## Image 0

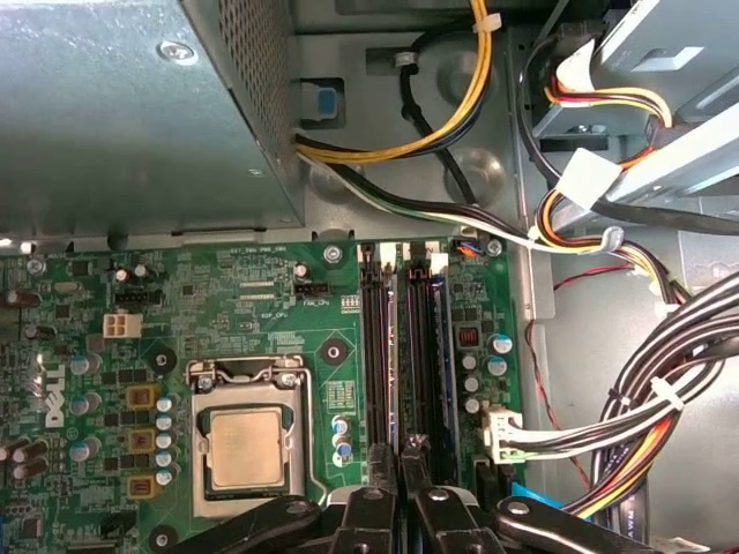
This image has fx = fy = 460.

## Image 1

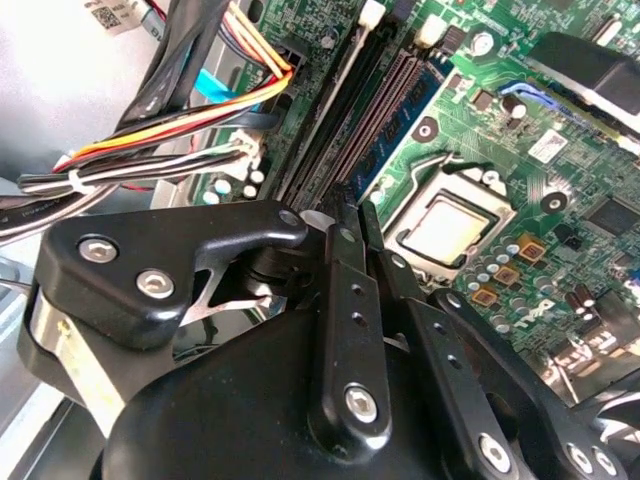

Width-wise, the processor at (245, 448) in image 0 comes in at 3 cm.
